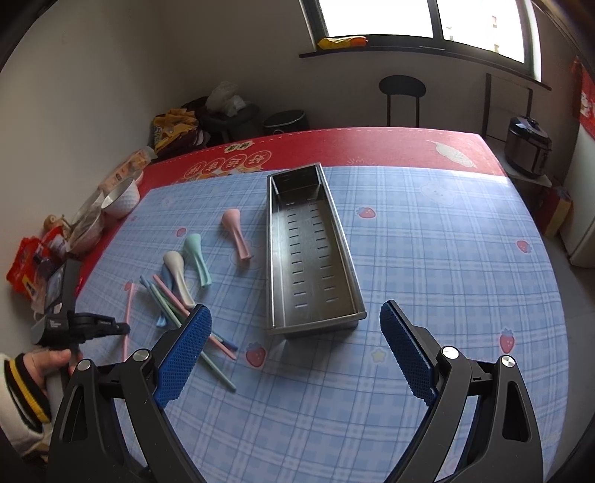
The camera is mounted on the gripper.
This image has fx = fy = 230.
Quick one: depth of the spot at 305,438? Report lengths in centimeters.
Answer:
16.5
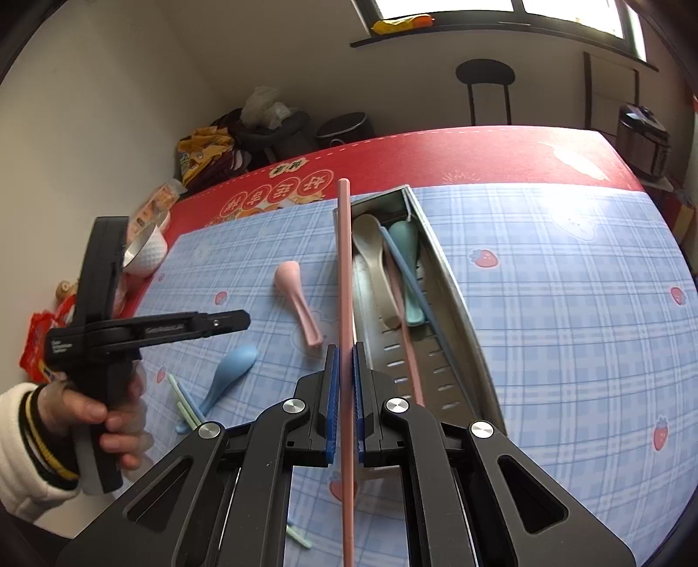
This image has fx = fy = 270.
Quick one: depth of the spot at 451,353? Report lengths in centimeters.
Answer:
20.8
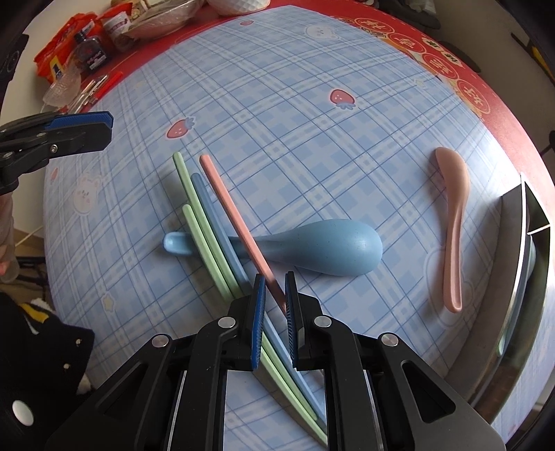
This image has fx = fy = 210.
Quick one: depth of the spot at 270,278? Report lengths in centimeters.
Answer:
12.4
